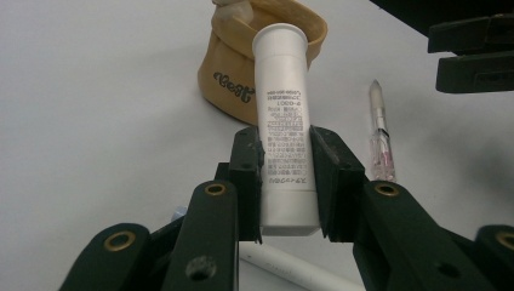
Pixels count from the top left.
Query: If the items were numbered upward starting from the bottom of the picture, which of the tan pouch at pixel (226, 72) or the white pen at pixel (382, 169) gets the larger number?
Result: The tan pouch
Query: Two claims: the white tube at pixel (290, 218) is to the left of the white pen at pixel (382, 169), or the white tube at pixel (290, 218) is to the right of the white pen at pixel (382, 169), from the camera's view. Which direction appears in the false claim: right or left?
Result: Right
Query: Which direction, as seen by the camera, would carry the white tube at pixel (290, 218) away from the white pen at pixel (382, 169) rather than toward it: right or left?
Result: Left
